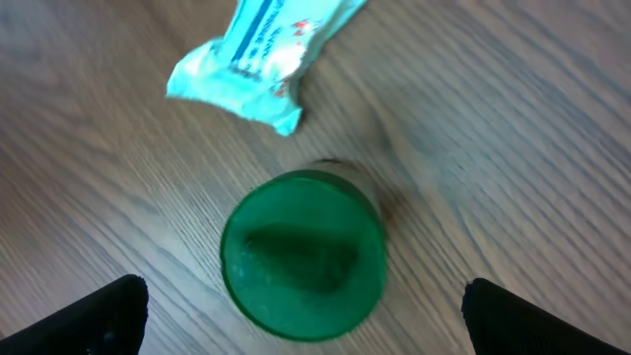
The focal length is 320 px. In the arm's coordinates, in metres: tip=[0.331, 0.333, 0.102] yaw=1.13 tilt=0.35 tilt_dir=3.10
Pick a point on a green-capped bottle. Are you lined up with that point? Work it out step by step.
Green-capped bottle: at (303, 255)
Going straight down, the gripper lands at: (321, 263)
Offset right in the picture ≈ -0.007 m
Offset up in the picture ≈ 0.002 m
Picture right, in the arm's axes = (cos(yaw), sin(yaw)) = (cos(1.13), sin(1.13)) = (0.427, 0.904)
Picture up, in the arm's axes = (-sin(yaw), cos(yaw)) = (-0.904, 0.427)
Move = offset right × picture right + offset up × picture up = -0.007 × (0.427, 0.904) + 0.002 × (-0.904, 0.427) = (-0.005, -0.005) m
Target = tip + move = (0.331, 0.333) + (-0.005, -0.005) = (0.326, 0.328) m
Length of the move = √((-0.005)² + (-0.005)²) = 0.007 m
Lined up (within 0.02 m)? 0.007 < 0.02, so yes
